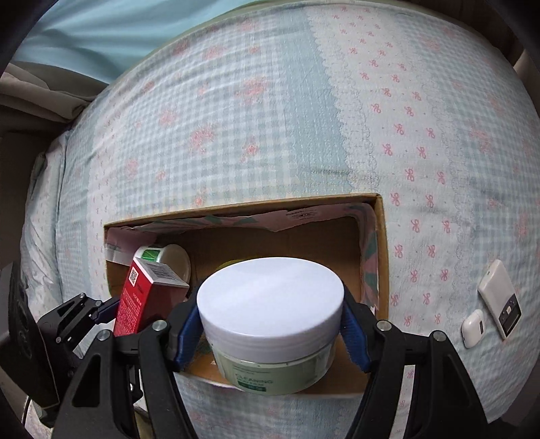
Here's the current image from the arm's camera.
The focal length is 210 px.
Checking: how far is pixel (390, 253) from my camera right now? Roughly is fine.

20 centimeters.

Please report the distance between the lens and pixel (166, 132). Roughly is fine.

28 centimeters.

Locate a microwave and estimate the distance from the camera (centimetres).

Not in this picture.

